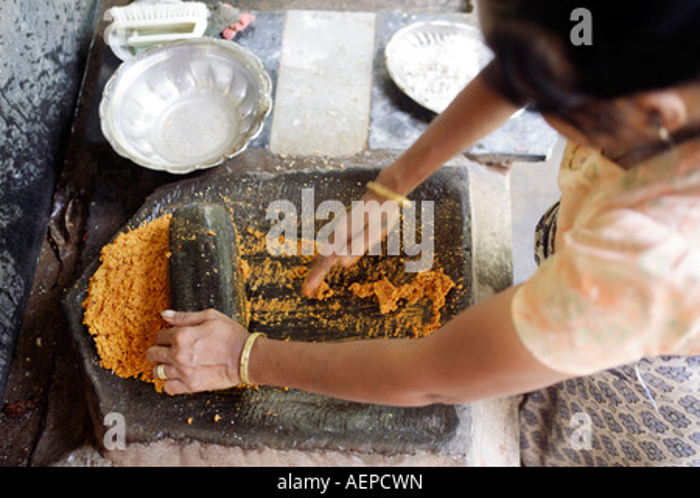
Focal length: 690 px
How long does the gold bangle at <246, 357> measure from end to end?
It measures roughly 56 mm.
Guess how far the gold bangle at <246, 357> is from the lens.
It's about 753 mm away.
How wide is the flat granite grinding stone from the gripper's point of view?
Roughly 351 mm.
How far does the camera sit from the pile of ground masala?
839 mm or so.
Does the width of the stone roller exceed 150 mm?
no
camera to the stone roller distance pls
It's 829 mm away.
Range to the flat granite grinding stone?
The depth is 869 mm.
